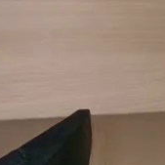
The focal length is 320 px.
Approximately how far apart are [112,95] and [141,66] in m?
0.032

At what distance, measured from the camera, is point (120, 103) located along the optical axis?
225mm

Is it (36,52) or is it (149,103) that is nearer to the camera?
(149,103)

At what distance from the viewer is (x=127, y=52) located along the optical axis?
0.246m

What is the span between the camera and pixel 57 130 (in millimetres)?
89

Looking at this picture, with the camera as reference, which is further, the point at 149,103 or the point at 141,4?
the point at 141,4

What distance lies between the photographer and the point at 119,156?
1.158ft

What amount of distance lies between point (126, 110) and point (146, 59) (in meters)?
0.046

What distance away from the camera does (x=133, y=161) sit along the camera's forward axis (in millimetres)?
350

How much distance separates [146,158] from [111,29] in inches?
6.49

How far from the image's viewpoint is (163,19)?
260 millimetres

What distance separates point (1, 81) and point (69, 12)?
0.079 meters

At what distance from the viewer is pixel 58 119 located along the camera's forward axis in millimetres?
227

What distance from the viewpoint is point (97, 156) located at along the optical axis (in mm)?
355

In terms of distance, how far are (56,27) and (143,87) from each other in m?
0.086

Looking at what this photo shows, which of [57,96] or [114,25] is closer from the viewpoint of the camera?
[57,96]

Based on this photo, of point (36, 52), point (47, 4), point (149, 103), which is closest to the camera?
point (149, 103)

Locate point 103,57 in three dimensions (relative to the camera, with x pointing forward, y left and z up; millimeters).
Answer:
(244, -17, 20)

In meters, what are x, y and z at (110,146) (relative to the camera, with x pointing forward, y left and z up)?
(0.359, -0.033, -0.072)

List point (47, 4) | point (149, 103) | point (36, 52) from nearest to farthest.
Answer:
point (149, 103), point (36, 52), point (47, 4)

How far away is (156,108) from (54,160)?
0.160 m

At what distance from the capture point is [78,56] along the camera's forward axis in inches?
9.67

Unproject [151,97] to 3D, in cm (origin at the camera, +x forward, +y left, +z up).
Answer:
(22.6, -5.1, -1.1)
